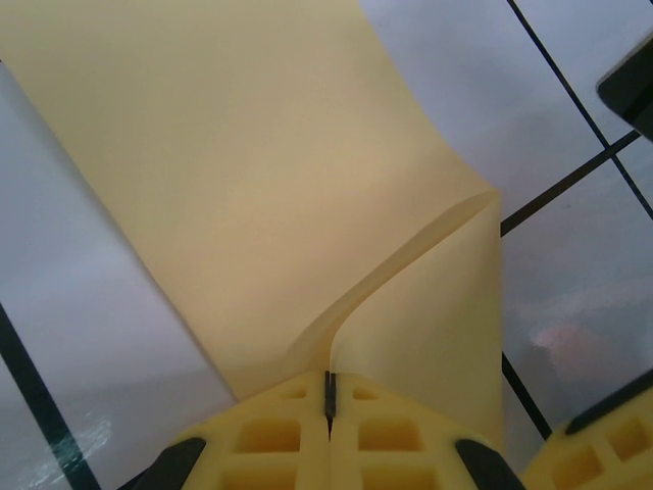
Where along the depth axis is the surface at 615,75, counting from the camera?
approx. 0.086 m
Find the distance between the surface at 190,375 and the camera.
approx. 0.089 m
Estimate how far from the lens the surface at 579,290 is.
approx. 0.135 m
